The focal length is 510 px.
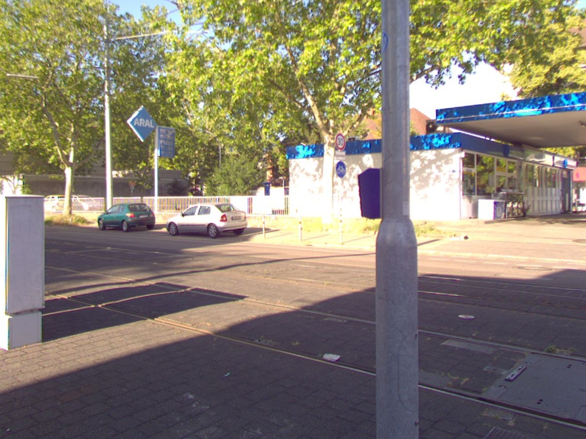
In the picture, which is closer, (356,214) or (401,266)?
(401,266)

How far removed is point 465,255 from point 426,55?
1378cm

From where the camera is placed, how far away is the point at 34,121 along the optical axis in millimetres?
34251

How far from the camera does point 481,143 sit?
25054mm

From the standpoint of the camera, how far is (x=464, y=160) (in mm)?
23494

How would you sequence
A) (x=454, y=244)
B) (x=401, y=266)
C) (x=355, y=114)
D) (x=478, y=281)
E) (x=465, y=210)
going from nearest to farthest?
(x=478, y=281) < (x=401, y=266) < (x=454, y=244) < (x=355, y=114) < (x=465, y=210)

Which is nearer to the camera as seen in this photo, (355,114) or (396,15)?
(396,15)

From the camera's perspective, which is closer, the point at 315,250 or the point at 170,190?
the point at 315,250

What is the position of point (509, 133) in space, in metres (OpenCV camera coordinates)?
(11.33, -4.41, 27.58)

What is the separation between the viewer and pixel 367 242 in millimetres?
18243

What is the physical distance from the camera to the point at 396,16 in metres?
1.85

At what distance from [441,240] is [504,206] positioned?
8615 millimetres

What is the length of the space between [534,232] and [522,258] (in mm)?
5644

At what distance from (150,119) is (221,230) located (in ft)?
41.6

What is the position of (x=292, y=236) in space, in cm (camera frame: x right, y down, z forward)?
(-5, 66, 2061)

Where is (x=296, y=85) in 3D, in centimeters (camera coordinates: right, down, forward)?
(13, -578, 2244)

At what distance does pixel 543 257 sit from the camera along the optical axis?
1406 centimetres

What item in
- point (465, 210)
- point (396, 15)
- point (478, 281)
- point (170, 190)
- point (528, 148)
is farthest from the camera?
point (170, 190)

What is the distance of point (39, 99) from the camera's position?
3495cm

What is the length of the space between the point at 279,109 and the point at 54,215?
22174mm

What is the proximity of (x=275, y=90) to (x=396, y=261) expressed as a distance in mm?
12975

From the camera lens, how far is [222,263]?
10.8 m

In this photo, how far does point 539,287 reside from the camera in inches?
316
